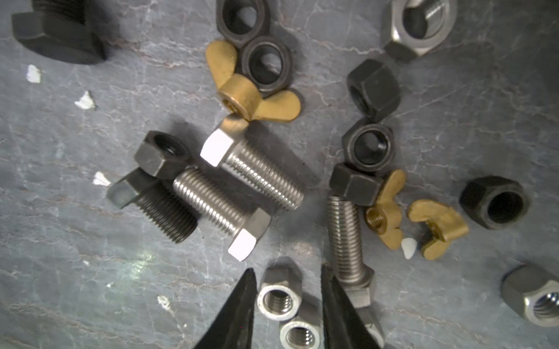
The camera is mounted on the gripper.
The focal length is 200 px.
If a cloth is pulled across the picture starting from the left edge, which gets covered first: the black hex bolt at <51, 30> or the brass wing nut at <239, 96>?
the black hex bolt

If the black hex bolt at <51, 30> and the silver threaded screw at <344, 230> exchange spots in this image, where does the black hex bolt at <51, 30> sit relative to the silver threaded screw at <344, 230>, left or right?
right

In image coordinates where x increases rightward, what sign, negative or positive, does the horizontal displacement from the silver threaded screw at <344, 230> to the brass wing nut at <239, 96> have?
negative

